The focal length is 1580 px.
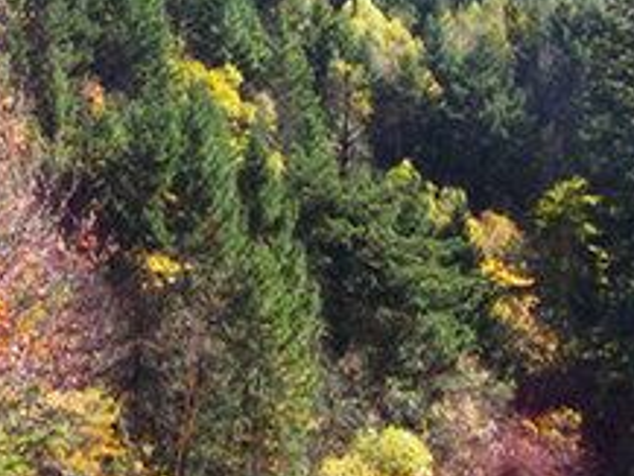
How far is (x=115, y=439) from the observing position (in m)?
42.3

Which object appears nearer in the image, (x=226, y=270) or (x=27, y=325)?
(x=27, y=325)

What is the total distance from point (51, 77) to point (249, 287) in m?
11.6

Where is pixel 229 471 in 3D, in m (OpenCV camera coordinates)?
(-2.53, 6.73, 45.49)

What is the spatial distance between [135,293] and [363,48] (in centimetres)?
3367

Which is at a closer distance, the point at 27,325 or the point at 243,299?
the point at 27,325

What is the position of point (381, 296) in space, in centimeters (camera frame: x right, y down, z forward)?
(221, 209, 5716)

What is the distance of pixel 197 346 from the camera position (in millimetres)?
45462

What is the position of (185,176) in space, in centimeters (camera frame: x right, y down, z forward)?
(-413, -192, 4956)

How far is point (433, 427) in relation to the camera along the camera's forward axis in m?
56.2

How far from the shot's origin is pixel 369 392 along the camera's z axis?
2186 inches

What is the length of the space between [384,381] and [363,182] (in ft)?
25.6

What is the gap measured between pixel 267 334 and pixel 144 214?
5.25 metres

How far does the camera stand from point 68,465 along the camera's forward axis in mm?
36970

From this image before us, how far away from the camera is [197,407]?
1785 inches

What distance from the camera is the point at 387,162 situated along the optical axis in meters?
77.0

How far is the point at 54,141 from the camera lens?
49.5 meters

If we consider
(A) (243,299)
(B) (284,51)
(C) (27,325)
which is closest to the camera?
(C) (27,325)

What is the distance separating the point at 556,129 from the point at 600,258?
12.3 meters

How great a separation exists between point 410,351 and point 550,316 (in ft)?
43.7

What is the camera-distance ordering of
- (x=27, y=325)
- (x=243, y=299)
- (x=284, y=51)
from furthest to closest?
(x=284, y=51), (x=243, y=299), (x=27, y=325)

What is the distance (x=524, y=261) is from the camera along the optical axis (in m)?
71.1

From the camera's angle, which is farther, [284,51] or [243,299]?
[284,51]
